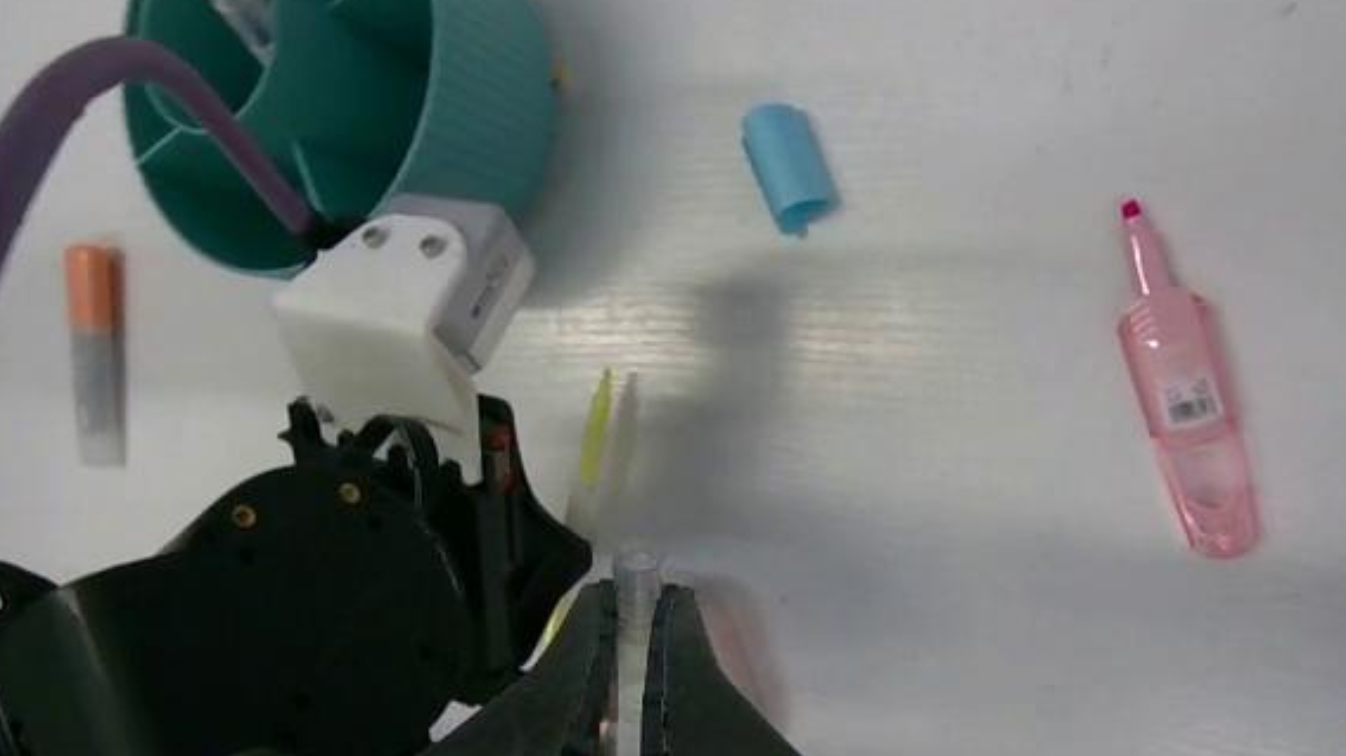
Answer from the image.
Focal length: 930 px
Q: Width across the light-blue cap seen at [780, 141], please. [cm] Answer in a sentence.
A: In reality, the light-blue cap seen at [780, 141] is 2.4 cm wide.
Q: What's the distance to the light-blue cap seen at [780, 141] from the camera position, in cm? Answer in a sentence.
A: Along the camera's viewing axis, the light-blue cap seen at [780, 141] is 32.8 cm out.
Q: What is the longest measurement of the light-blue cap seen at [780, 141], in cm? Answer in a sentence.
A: End to end, the light-blue cap seen at [780, 141] spans about 4.4 cm.
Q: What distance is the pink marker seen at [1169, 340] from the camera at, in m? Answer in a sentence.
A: From where the picture was taken, the pink marker seen at [1169, 340] is about 0.292 m away.
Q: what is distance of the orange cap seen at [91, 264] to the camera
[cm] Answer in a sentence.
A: The distance between the lens and the orange cap seen at [91, 264] is 48.0 cm.
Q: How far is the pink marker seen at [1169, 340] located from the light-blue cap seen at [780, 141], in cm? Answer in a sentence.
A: The light-blue cap seen at [780, 141] lies at a distance from the pink marker seen at [1169, 340] of about 14.6 cm.
